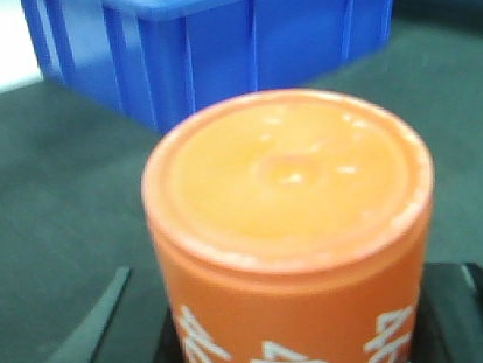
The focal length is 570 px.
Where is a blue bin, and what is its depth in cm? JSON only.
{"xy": [165, 22], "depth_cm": 60.3}
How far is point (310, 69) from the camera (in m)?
0.842
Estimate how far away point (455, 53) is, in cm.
93.4
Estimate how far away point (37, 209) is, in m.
0.580
